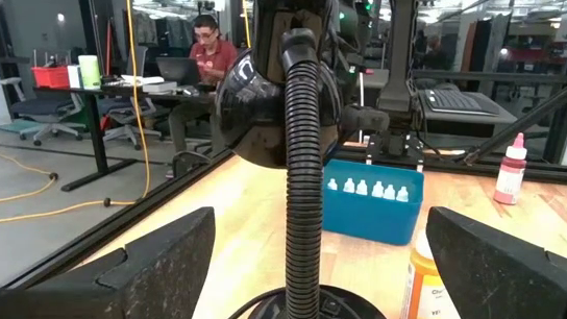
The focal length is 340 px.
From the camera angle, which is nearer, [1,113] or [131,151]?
[131,151]

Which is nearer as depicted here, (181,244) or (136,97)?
(181,244)

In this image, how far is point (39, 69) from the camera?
2360 millimetres

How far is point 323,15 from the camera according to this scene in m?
0.22

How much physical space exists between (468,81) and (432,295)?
3333 mm

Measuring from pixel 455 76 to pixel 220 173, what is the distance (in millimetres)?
3083

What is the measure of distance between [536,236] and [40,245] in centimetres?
224.5

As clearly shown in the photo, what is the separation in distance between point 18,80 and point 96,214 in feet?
8.08

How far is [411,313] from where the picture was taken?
0.30 m

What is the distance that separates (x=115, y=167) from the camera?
10.119 feet

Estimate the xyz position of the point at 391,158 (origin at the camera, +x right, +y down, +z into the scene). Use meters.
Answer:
(0.235, -0.001, 0.728)

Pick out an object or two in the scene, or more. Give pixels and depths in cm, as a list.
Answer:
- box (370,207): 43.6 cm

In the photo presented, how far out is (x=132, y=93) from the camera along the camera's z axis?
2.17m

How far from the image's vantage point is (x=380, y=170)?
529 millimetres

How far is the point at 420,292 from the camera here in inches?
11.42

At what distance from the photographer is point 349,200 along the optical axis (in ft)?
1.46

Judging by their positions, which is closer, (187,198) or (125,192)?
(187,198)

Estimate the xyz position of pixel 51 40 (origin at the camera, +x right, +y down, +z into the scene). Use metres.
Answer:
(-2.617, -1.349, 3.887)
